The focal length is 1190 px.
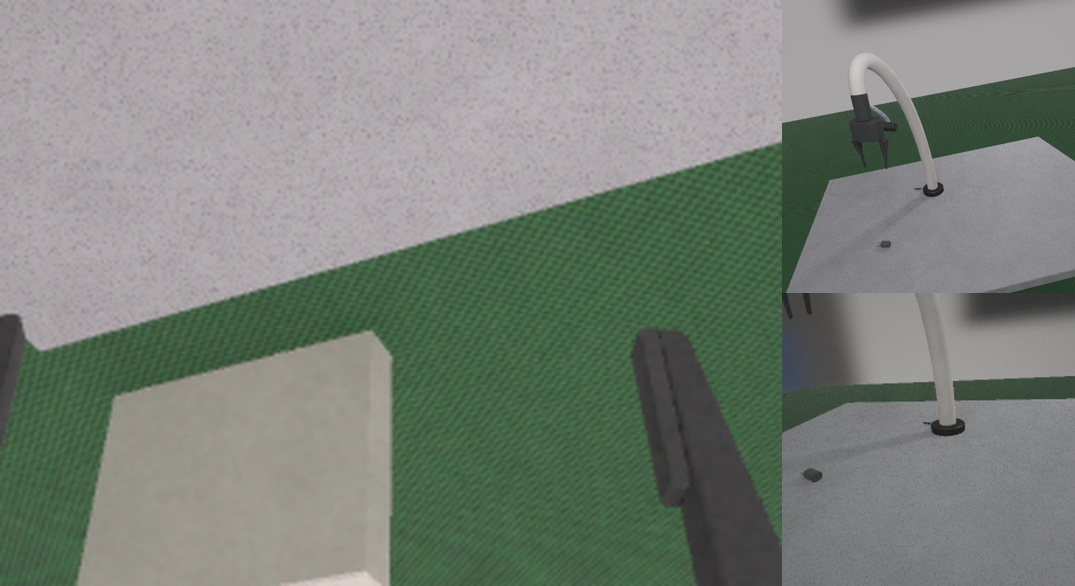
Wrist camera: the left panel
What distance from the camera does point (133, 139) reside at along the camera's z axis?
498 mm

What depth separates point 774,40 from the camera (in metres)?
0.45

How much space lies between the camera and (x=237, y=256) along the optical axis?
1.833 feet

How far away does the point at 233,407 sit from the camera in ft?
5.53

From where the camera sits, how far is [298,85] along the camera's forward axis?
0.47m

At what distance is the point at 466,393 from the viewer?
178.6 centimetres

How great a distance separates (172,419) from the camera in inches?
67.81

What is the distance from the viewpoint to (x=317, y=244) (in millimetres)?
552
